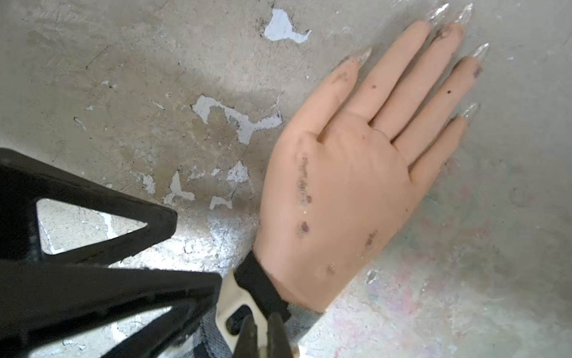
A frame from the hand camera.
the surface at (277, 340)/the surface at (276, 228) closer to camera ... the surface at (277, 340)
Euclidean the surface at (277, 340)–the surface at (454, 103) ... 15.8 cm
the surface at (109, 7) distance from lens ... 16.7 cm
